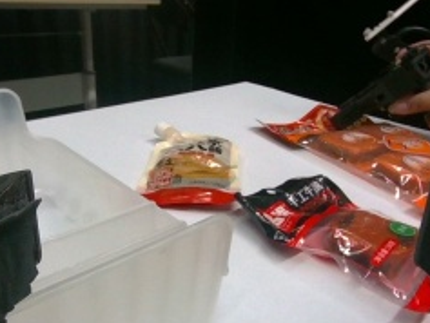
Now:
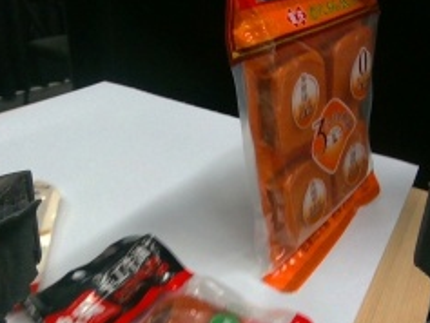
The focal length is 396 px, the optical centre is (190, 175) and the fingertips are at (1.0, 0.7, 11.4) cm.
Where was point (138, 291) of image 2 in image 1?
[321, 205]
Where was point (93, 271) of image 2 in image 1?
[281, 191]
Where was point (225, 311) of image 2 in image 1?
[396, 222]
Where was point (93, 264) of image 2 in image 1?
[280, 186]
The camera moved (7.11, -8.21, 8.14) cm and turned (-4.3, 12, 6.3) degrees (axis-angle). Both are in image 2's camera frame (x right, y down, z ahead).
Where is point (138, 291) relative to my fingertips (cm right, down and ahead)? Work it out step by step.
In image 1: (321, 205)
Lens distortion: small
Corrected for the turn = (321, 205) rotated by (4.3, -12, -6.3) degrees = (234, 165)
Parallax in y = 165 − 291 = -126 px
Pixels from centre = 165 − 175 = -10 px
Depth = (focal length × move down − pixels from centre × move ahead) / parallax = (396 × (-8.21) − (-10) × 8.14) / (-126) = (-3251.16 − (-81.4)) / (-126) = -3169.76 / (-126) = 25.2 cm
Right of the camera = (x − centre x) × depth / focal length = (138 − 190) × 25.2 / 396 = -3.3 cm
Down from the camera = (y − centre y) × depth / focal length = (291 − 175) × 25.2 / 396 = 7.4 cm
Offset = (right, down, depth) − fingertips = (-3.3, 7.4, 25.2) − (1.0, 0.7, 11.4) = (-4.3, 6.7, 13.8) cm
If I closed now, would that point be between the fingertips? no
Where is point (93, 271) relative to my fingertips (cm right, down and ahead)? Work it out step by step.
In image 1: (281, 191)
Lens distortion: small
Corrected for the turn = (281, 191) rotated by (4.3, -12, -6.3) degrees = (196, 156)
Parallax in y = 156 − 271 = -115 px
Pixels from centre = 156 − 175 = -19 px
Depth = (focal length × move down − pixels from centre × move ahead) / parallax = (396 × (-8.21) − (-19) × 8.14) / (-115) = (-3251.16 − (-154.66)) / (-115) = -3096.5 / (-115) = 26.9 cm
Right of the camera = (x − centre x) × depth / focal length = (93 − 190) × 26.9 / 396 = -6.6 cm
Down from the camera = (y − centre y) × depth / focal length = (271 − 175) × 26.9 / 396 = 6.5 cm
Offset = (right, down, depth) − fingertips = (-6.6, 6.5, 26.9) − (1.0, 0.7, 11.4) = (-7.6, 5.8, 15.5) cm
If I closed now, would that point be between the fingertips? no
